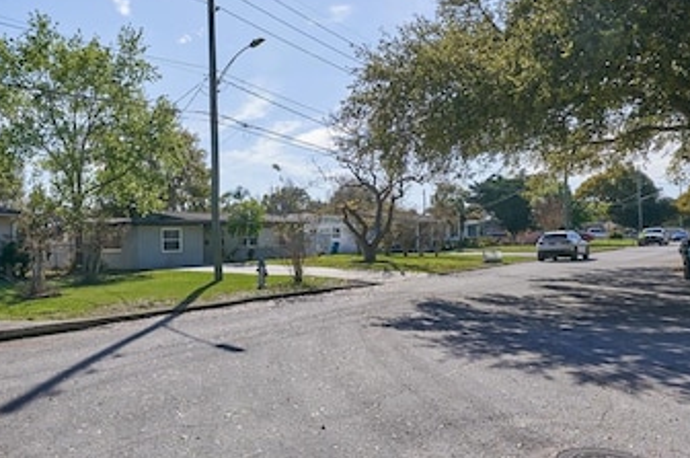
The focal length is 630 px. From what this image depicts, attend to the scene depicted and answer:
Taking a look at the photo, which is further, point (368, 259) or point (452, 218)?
point (452, 218)

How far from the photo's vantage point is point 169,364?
26.0 feet

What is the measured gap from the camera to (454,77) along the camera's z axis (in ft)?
56.7

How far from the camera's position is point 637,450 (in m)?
5.00

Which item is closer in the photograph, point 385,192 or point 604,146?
point 604,146

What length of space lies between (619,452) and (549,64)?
1048 cm

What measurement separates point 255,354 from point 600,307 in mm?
8906

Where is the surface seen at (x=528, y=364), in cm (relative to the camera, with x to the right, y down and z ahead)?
(222, 169, 824)

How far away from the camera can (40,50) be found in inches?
978

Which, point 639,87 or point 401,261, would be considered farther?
point 401,261

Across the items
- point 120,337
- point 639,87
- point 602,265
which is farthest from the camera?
point 602,265

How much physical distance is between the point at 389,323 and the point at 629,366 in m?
4.51

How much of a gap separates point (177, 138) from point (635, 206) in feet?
234

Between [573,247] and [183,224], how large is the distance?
20.3 meters

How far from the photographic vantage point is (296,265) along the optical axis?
19.9m

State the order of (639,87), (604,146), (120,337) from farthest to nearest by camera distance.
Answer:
(604,146), (639,87), (120,337)

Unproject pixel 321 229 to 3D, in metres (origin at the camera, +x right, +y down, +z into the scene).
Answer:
(-2.09, 0.05, 50.23)

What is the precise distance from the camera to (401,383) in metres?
7.05

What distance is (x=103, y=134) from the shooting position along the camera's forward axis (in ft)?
84.4

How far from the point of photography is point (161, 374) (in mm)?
7306

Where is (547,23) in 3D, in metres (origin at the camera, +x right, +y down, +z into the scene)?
(4.10, -4.26, 14.08)

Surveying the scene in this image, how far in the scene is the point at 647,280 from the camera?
2150 centimetres

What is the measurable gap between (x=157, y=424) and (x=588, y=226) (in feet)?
254
